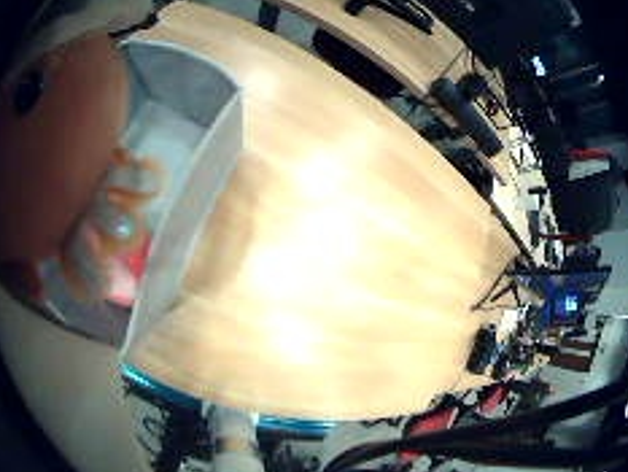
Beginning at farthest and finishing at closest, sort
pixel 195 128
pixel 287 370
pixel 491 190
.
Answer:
pixel 491 190 → pixel 287 370 → pixel 195 128

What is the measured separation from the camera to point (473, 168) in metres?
1.141

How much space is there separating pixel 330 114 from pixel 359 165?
126 millimetres

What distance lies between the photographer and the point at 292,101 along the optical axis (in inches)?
13.59

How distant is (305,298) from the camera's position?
369mm

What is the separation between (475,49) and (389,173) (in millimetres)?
460

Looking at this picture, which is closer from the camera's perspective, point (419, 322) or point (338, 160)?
point (338, 160)

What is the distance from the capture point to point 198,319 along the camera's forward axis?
0.316 metres

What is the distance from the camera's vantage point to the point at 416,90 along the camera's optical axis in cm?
37.3

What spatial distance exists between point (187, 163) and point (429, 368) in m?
0.765

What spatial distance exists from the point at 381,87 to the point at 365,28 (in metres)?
0.395

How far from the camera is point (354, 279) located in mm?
396

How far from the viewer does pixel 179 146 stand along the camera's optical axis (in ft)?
0.955

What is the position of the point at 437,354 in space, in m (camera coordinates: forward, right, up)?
(0.484, 0.346, -0.364)

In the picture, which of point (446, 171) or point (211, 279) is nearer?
point (211, 279)

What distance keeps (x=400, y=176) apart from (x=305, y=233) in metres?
0.257

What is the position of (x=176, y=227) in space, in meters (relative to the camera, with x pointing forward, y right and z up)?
(0.201, -0.151, 0.004)

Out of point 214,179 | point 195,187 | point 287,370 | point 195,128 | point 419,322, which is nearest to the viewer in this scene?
point 195,187

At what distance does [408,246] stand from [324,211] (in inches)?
8.59

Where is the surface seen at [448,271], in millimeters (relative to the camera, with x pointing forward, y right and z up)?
(482, 365, -108)

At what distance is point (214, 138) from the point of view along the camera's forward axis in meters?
0.183

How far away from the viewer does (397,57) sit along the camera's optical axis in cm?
34.5
